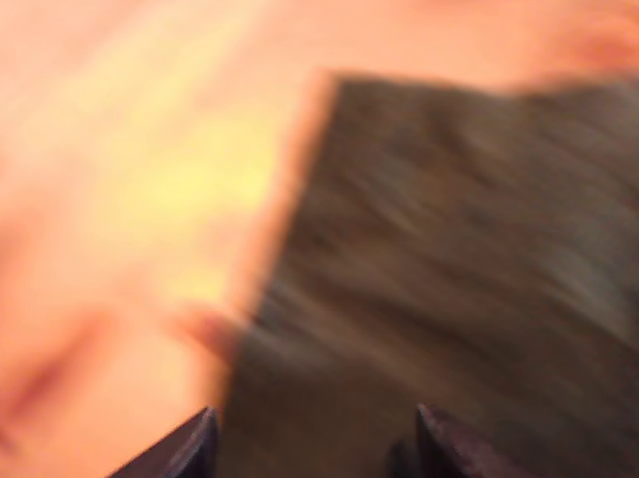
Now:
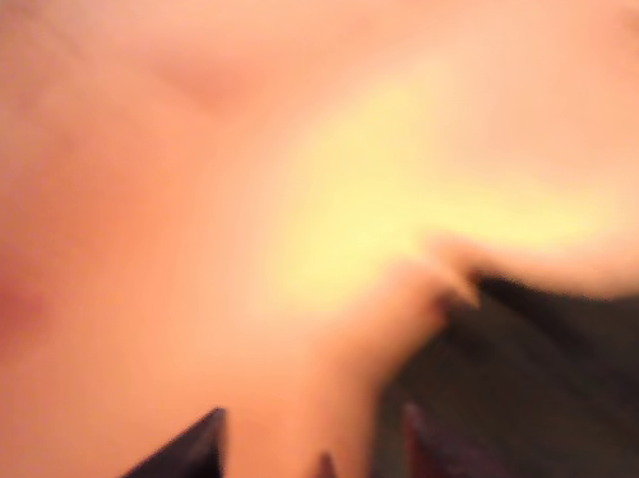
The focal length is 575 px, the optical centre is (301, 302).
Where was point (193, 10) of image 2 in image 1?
out of view
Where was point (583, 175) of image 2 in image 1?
[146, 82]
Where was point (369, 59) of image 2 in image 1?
out of view
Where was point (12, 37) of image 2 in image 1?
out of view
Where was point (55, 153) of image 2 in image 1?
out of view
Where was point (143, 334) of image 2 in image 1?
out of view
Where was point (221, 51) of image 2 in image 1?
out of view
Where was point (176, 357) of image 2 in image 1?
out of view
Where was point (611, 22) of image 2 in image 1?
out of view
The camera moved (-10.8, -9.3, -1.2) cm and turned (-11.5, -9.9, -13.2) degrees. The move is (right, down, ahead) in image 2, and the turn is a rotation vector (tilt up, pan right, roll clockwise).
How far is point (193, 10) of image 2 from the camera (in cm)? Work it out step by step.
Match in image 1: out of view, so can't triangulate
Depth by eye ~ 30.2 cm
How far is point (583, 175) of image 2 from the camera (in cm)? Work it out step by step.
Match in image 1: (146, 82)
Lens distortion: small
Corrected for the turn = (146, 82) rotated by (11.5, 9.9, 13.2) degrees = (309, -77)
Shift in x = 309 - 583 = -274 px
Pixels from centre = 309 - 301 = 8 px
Depth = (focal length * move right - pixels from centre * move ahead) / shift = (575 * (-10.8) - 8 * (-1.2)) / (-274) = (-6210 - (-9.6)) / (-274) = -6200.4 / (-274) = 22.6 cm
